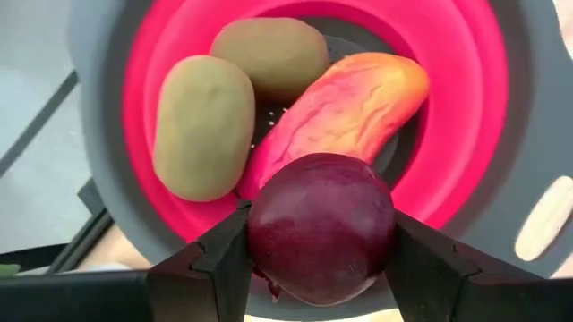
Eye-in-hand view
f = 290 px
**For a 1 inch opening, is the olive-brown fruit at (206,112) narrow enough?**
no

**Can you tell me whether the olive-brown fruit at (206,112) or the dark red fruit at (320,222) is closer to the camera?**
The dark red fruit is in front.

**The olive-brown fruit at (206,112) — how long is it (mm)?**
That's around 68 millimeters.

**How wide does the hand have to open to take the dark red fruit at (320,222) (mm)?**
Close to 42 millimeters.

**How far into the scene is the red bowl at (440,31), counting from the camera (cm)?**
14.4 centimeters.

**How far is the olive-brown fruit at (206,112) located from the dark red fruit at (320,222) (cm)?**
I'd say 7.5 centimeters.

